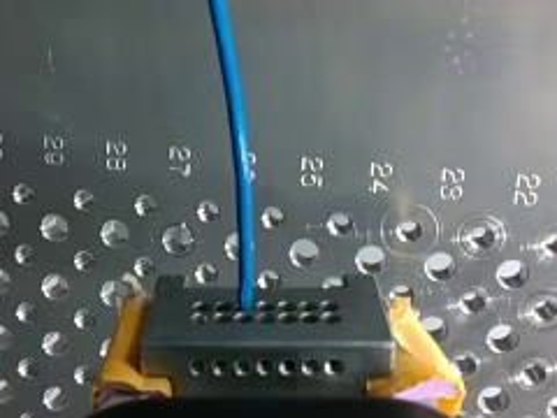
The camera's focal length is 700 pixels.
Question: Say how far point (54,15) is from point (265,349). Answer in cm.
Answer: 13.9cm.

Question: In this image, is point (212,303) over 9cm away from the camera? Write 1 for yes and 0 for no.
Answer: 1

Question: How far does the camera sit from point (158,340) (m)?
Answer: 0.111m.

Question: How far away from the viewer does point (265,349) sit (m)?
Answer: 0.109m.

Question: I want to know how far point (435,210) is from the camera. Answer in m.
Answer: 0.204m.

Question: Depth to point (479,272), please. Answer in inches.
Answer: 8.1in.

